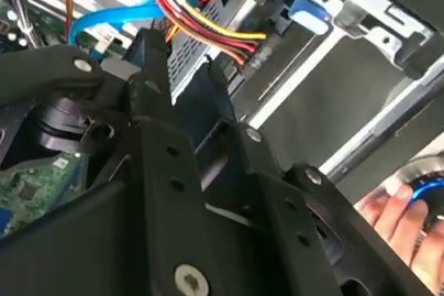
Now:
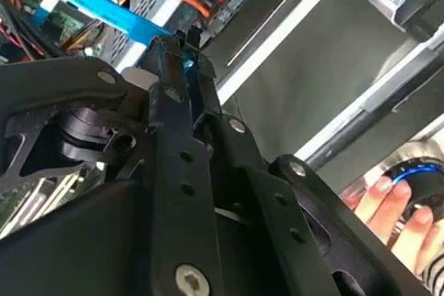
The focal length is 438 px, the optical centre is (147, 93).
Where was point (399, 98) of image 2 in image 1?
[400, 124]
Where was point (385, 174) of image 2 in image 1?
[404, 186]
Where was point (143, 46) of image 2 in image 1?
hidden
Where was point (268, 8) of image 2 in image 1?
[290, 54]
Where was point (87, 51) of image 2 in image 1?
hidden
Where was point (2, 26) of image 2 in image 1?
hidden
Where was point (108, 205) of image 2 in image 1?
on the gripper
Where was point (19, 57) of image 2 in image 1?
hidden
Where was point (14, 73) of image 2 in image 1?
on the gripper
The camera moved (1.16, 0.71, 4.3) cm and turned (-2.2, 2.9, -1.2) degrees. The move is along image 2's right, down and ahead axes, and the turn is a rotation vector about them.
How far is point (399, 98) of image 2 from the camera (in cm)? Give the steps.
Same point in image 1: (400, 124)
Lens distortion: small
Without the rotation = (400, 124) rotated by (2.2, -2.9, 1.2) degrees = (370, 111)
Disparity in x = 370 - 399 = -29 px
Pixels from centre = 370 - 147 = 223 px
Depth = (focal length · move right - pixels from centre · move ahead) / disparity = (438 · 1.16 - 223 · 4.3) / (-29) = (508.08 - 958.9) / (-29) = -450.82 / (-29) = 15.5 cm
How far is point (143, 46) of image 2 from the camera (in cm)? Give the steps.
Same point in image 1: hidden, so can't triangulate
Estimated depth ≈ 17.5 cm
